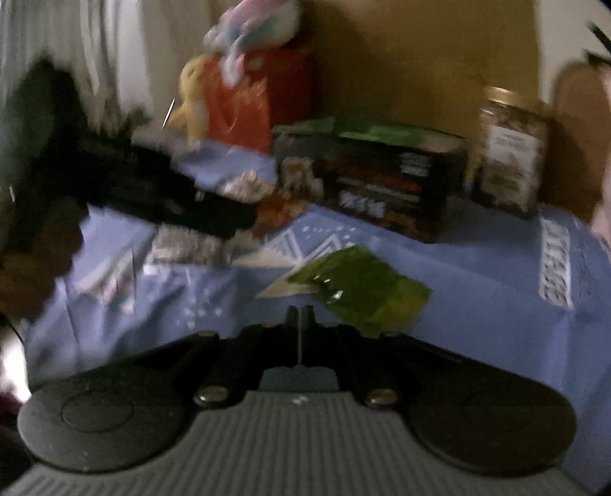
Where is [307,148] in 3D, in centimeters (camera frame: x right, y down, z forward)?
(1.0, -10.0, 28.5)

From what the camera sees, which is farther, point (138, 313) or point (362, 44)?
point (362, 44)

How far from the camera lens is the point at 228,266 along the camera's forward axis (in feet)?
0.767

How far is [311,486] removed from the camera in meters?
0.030

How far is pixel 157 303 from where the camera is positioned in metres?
0.204

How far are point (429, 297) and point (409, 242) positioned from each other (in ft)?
0.231

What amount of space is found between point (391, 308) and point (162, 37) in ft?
2.987

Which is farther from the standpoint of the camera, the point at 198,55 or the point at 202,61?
the point at 198,55

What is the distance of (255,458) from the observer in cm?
3.5

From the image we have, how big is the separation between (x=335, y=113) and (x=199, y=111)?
31.1 cm

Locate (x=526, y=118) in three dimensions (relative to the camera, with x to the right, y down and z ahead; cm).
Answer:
(26.6, -14.7, 22.7)

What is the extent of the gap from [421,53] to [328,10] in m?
0.194

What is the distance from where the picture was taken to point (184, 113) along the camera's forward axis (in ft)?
1.944

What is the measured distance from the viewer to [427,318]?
0.169 m

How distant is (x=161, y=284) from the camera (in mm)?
222

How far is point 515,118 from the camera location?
0.236m

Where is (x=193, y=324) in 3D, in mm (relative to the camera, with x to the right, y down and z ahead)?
(-72, 56, 185)

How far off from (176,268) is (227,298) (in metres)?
0.067

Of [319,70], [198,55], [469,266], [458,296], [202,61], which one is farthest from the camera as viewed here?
[198,55]

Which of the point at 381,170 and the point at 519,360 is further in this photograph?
the point at 381,170

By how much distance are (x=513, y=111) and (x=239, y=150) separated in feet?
1.517

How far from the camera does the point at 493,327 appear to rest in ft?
0.496

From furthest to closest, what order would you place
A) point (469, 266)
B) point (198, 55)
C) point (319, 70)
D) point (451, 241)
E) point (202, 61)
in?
point (198, 55)
point (202, 61)
point (319, 70)
point (451, 241)
point (469, 266)
